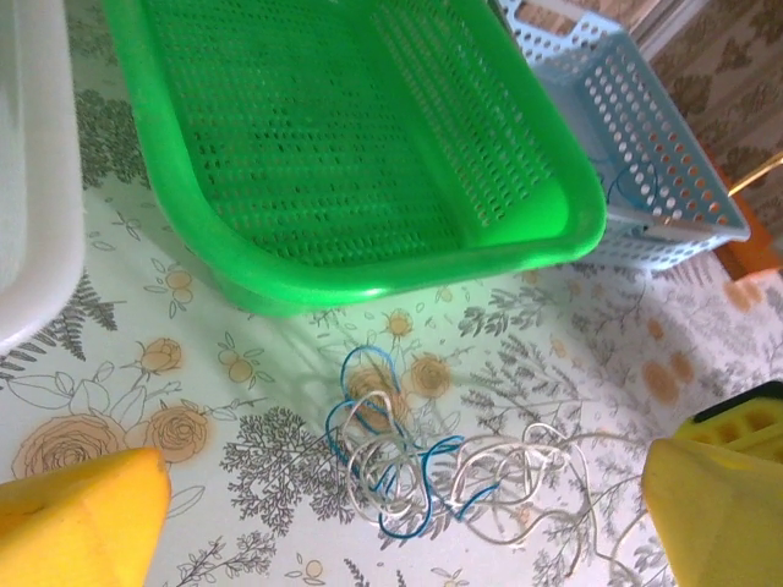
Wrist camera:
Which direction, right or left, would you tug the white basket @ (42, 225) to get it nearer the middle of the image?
Right
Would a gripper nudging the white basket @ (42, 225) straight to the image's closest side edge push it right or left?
Left
